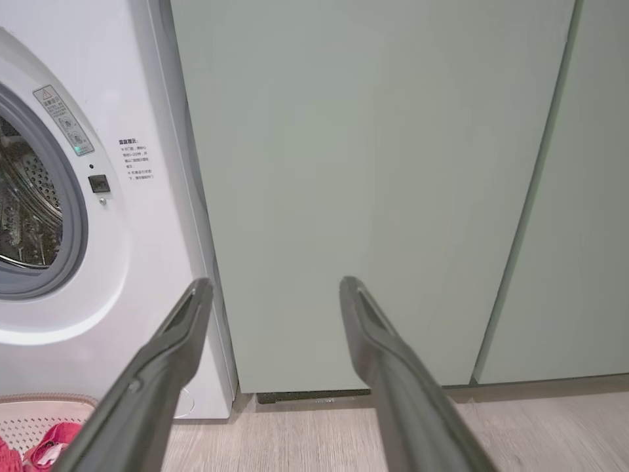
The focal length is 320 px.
### What distance is there between the spot at pixel 470,368 and the spot at pixel 454,102 (millimetres)?
445

### How do the spot at pixel 108,212 and the spot at pixel 470,368 compare, which is closer to the camera?
spot at pixel 108,212

### Distance from camera to the spot at pixel 447,330 minus distance to the spot at pixel 454,102: what is it (millimetres)?
144

